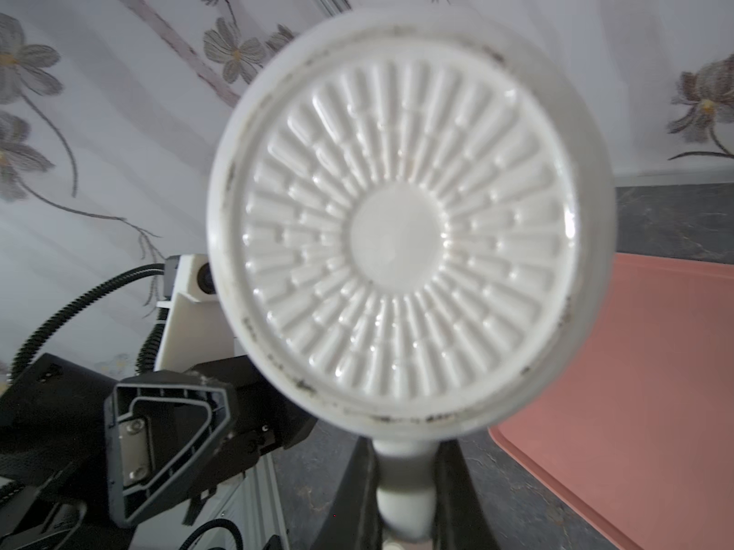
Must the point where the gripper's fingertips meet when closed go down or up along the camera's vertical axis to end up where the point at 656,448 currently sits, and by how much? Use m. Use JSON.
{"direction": "down", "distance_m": 0.096}

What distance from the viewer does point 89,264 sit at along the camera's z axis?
0.581 meters

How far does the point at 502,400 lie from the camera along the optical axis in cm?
6.6

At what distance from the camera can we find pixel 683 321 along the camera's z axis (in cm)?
27.7

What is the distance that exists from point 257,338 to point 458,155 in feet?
0.202

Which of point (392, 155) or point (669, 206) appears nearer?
point (392, 155)

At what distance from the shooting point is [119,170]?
568 mm

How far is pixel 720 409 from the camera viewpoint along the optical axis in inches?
8.94

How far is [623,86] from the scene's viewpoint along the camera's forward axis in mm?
368

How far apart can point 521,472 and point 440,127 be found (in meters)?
0.372

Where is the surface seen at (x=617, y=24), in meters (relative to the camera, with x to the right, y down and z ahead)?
(0.301, -0.283, 0.327)

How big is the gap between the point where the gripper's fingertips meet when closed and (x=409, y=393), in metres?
0.033

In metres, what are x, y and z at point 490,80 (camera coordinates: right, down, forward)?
(0.026, -0.038, 0.060)

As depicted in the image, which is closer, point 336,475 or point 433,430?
point 433,430

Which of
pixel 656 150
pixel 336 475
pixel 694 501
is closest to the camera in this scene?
pixel 694 501

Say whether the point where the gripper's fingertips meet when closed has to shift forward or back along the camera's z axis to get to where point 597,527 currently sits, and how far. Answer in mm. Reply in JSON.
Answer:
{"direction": "forward", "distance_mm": 150}

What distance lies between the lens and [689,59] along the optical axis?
0.987ft

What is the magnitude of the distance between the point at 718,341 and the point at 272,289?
39.0 centimetres

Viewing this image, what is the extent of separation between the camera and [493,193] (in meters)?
0.066

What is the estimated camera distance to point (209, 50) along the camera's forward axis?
1.869 feet

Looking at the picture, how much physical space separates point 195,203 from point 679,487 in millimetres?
739

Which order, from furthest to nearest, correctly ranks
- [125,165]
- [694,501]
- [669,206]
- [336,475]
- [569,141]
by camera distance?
[125,165] > [336,475] > [669,206] > [694,501] > [569,141]

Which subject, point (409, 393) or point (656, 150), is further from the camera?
point (656, 150)

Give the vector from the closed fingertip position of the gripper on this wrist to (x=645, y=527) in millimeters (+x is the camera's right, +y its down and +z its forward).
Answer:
(212, 144, 133)

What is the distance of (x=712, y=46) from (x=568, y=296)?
46.0 centimetres

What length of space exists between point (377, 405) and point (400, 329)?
0.017 meters

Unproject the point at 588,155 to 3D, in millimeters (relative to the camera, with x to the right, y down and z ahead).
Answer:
(47, -24, 59)
